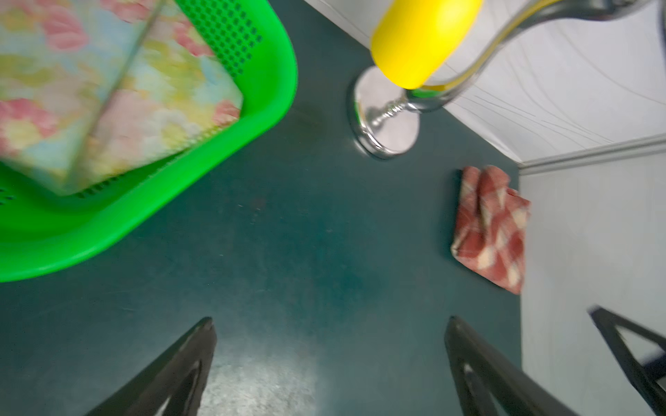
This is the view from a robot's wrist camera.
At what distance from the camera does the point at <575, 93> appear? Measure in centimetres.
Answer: 42.9 centimetres
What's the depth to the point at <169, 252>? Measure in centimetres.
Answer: 23.3 centimetres
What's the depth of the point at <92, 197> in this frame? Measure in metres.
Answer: 0.204 metres
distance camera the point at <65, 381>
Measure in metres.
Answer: 0.190 metres
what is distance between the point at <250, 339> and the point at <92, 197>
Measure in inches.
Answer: 7.8 inches
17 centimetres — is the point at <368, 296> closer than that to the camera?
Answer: no
